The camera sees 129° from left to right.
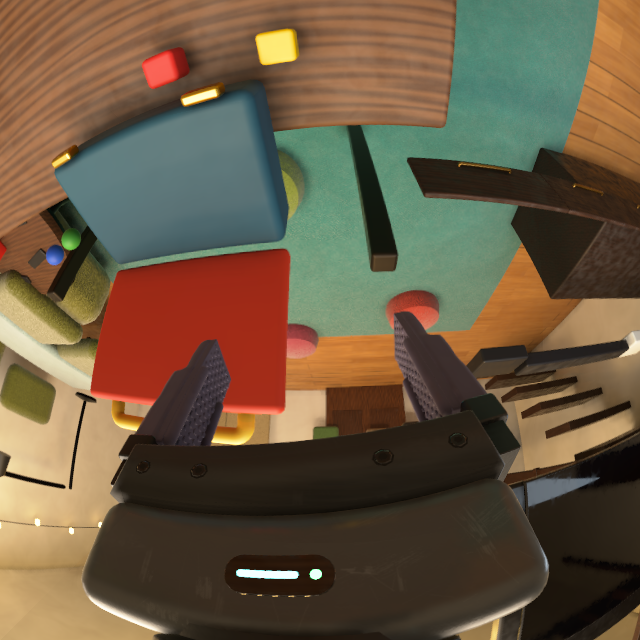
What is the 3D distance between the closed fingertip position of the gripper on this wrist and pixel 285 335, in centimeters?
13.4

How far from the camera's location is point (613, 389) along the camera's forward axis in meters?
1.337

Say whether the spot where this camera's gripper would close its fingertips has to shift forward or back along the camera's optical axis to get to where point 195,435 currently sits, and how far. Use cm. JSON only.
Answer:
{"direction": "back", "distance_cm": 4.8}

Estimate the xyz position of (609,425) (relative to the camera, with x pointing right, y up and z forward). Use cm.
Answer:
(233.2, -85.0, 131.7)

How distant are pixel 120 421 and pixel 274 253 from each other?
0.908ft

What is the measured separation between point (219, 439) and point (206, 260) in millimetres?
206

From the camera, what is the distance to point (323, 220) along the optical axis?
1.299 m

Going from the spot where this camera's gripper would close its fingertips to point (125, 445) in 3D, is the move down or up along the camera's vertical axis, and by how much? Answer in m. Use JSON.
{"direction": "down", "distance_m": 0.028}

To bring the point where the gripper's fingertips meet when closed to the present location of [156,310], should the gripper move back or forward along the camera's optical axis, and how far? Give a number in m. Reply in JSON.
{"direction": "forward", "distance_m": 0.151}

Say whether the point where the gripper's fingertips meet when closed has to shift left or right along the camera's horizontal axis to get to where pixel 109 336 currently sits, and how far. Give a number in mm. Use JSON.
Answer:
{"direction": "left", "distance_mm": 265}

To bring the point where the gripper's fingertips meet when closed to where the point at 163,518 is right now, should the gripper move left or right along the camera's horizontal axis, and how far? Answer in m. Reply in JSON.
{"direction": "left", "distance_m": 0.027}

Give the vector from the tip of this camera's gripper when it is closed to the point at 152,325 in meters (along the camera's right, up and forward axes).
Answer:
(-0.191, 0.009, 0.144)

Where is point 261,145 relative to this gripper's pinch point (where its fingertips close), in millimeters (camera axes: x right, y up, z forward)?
(-45, 170, 64)

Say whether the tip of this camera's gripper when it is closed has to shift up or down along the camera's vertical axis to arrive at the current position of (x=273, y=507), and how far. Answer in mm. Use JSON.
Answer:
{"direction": "down", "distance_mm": 22}

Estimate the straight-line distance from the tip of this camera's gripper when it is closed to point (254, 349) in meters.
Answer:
0.135

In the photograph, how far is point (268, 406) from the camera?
252 millimetres

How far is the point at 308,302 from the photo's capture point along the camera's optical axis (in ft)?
6.157

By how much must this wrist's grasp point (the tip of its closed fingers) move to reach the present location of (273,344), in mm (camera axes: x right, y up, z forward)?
(-38, -8, 121)

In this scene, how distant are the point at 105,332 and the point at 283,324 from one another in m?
0.247

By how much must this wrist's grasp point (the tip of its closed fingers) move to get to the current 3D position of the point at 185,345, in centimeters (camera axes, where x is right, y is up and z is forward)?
(-13.8, -1.2, 13.0)
